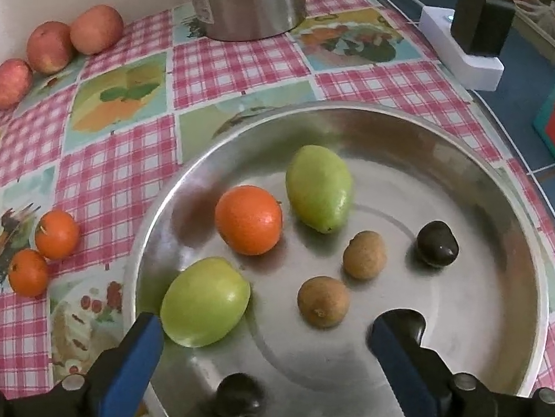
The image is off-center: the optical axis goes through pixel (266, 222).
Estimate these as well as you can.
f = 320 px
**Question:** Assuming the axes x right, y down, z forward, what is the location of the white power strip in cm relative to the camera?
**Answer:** 19.2, -14.4, 21.8

